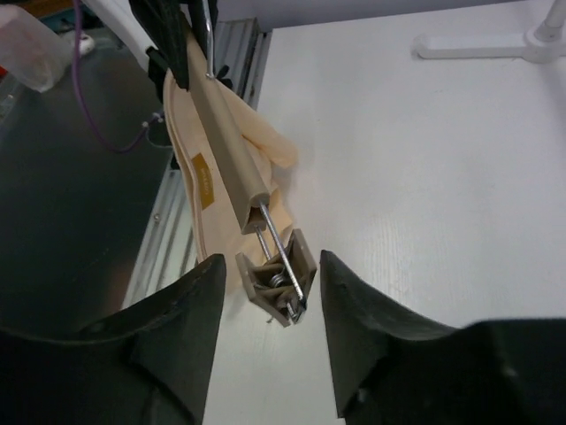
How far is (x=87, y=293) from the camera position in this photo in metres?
0.478

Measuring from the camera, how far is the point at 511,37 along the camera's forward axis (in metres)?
0.533

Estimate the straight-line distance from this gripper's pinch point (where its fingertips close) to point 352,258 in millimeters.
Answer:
296

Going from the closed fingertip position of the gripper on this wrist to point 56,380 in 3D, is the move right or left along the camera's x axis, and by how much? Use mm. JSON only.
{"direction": "left", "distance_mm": 24}

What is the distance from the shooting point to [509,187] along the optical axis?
0.435 metres

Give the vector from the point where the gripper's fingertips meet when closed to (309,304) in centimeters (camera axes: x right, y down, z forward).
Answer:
(3.5, 8.5, 26.3)

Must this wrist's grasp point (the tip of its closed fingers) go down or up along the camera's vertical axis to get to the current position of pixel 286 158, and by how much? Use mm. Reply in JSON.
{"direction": "up", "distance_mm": 96}

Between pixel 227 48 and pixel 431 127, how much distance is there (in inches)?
16.98

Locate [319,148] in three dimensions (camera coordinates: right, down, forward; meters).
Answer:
(0.052, -0.100, 0.525)

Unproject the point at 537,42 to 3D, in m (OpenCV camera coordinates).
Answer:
(0.373, -0.256, 0.511)

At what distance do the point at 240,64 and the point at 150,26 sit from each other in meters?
0.445

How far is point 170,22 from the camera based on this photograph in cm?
21.6

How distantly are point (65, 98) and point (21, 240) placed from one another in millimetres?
331

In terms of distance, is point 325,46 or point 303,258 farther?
point 325,46

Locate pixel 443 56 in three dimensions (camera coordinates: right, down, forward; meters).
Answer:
(0.258, -0.258, 0.563)

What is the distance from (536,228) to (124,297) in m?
0.519

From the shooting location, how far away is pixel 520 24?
56.8 centimetres

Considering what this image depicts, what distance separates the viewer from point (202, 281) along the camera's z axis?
4.30 inches

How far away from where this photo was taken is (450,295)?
385 mm

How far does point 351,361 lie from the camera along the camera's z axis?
82mm

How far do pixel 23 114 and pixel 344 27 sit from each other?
677mm

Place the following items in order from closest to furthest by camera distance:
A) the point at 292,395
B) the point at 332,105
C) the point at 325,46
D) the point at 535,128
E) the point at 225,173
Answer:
the point at 225,173 → the point at 292,395 → the point at 535,128 → the point at 332,105 → the point at 325,46

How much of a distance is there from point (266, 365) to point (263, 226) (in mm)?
271

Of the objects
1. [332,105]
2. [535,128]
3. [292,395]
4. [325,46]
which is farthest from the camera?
[325,46]

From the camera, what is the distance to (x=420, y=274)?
40.3 centimetres

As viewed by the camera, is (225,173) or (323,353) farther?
(323,353)

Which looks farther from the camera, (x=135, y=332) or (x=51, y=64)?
(x=51, y=64)
